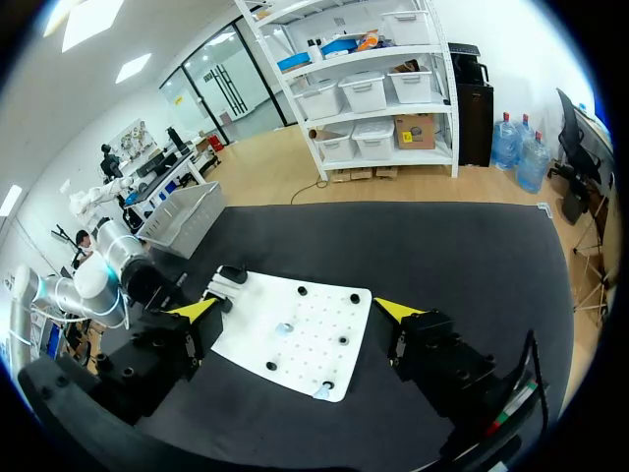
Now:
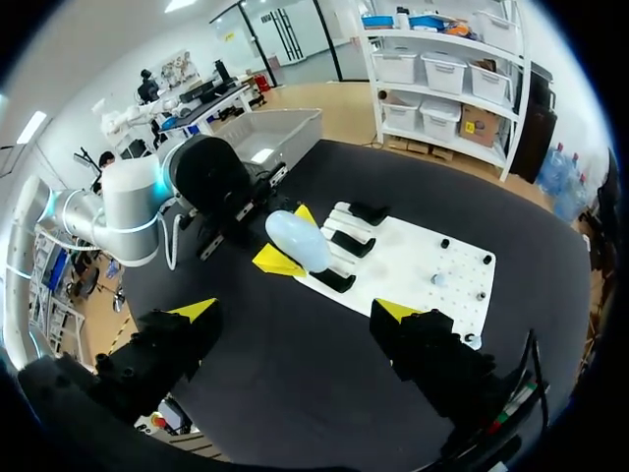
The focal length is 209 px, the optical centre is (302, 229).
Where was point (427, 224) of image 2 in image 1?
[293, 272]
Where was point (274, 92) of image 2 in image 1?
[228, 150]
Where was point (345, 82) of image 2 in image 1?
[290, 126]
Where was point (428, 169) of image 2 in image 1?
[305, 212]
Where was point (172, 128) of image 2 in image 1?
[133, 203]
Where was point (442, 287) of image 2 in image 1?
[298, 335]
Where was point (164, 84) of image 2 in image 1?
[125, 156]
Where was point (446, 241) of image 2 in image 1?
[302, 288]
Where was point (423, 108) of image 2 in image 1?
[355, 134]
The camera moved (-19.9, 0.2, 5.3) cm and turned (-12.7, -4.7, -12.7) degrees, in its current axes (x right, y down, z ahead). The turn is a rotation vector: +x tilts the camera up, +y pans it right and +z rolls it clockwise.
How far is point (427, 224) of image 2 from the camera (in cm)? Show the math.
Same point in image 1: (293, 272)
Lens distortion: too large to triangulate
Estimated depth ≈ 29.6 cm
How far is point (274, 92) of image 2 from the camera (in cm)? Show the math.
Same point in image 1: (228, 150)
Lens distortion: too large to triangulate
Estimated depth ≈ 352.7 cm
